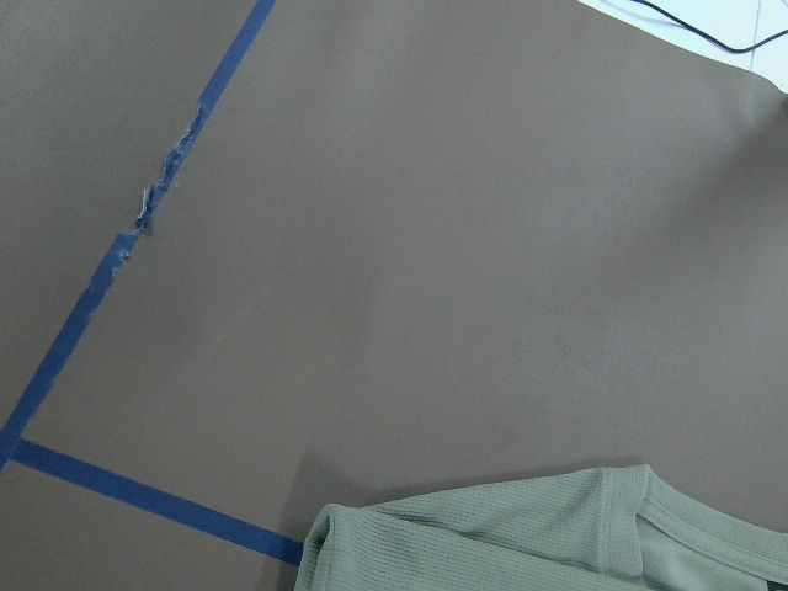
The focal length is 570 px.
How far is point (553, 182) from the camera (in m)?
0.359
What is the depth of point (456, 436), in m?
0.298
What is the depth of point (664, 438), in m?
0.318
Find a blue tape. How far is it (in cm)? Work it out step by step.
Pixel: (33, 456)
Endpoints: (16, 449), (301, 555)
Span in pixels = √((301 − 16)² + (555 − 449)²) = 304 px
Real span ≈ 13.8 cm
Depth = focal length × real span / span in pixels = 570 × 13.8 / 304 = 25.9 cm
